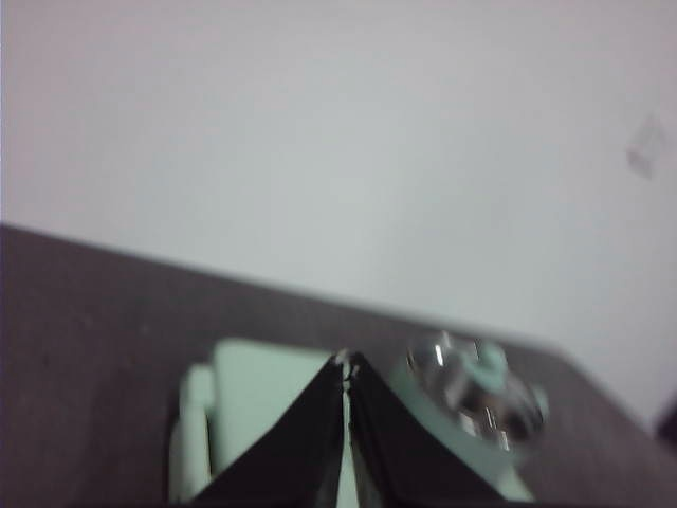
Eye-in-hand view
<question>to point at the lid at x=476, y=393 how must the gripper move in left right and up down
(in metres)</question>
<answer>0.133 metres to the right, 0.239 metres down.</answer>
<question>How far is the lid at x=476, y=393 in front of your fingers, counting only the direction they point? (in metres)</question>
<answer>0.313 metres.</answer>
